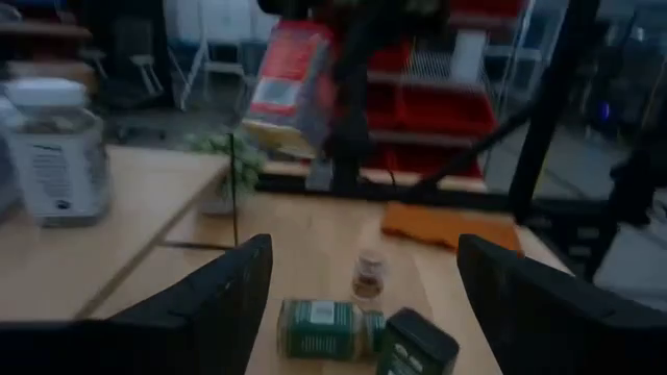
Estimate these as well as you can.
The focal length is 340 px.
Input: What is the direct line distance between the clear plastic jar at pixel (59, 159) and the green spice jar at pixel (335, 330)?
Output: ~10 inches
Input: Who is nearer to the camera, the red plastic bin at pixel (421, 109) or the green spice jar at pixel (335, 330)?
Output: the green spice jar
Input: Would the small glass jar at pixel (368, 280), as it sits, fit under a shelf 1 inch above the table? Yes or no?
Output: no
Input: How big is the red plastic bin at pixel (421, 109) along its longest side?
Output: ~24 inches
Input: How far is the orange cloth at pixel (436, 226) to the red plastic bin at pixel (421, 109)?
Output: ~68 inches
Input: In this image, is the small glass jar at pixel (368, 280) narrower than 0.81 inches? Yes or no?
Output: no
